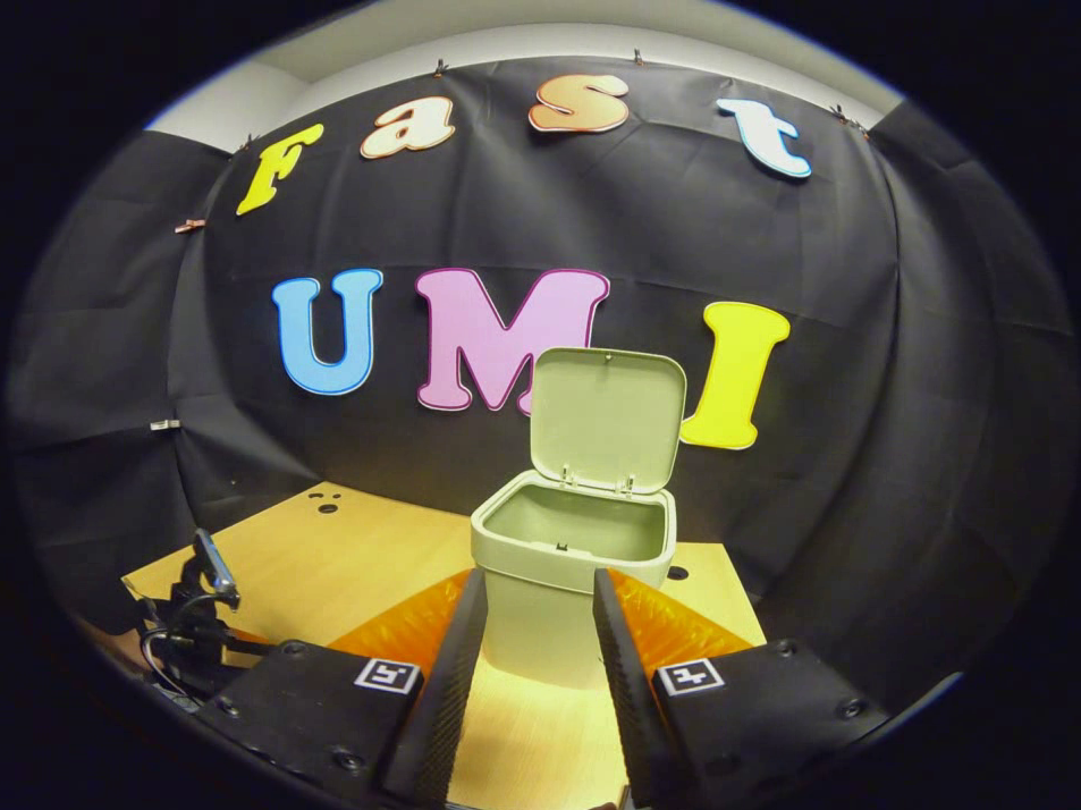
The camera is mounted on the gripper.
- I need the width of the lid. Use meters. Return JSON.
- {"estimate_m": 0.192}
